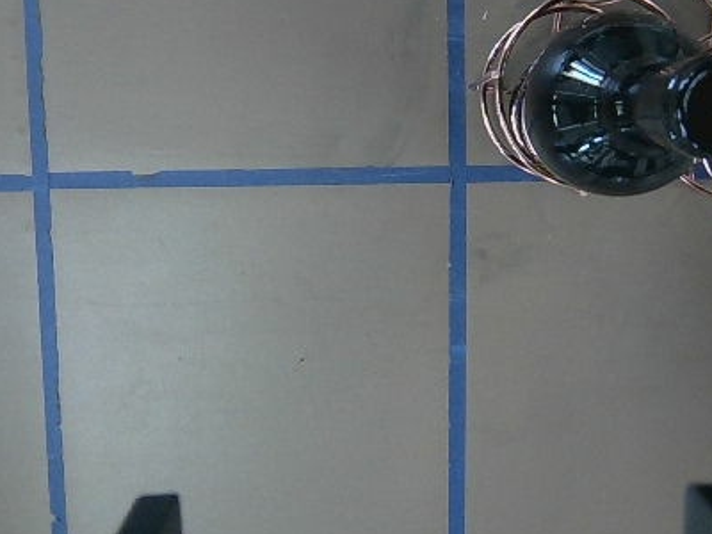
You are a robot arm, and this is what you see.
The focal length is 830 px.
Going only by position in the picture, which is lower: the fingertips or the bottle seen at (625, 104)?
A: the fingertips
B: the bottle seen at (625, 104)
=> A
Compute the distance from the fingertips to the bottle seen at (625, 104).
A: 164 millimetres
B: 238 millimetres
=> A
